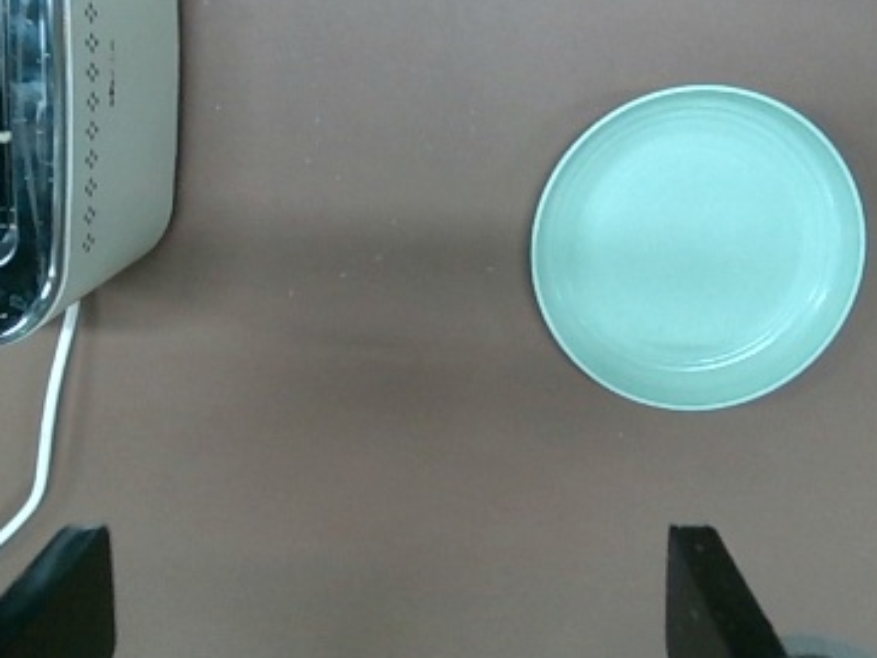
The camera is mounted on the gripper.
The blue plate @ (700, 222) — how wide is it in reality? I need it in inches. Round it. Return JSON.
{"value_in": 8}

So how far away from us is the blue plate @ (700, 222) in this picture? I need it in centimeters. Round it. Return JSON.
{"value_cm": 57}

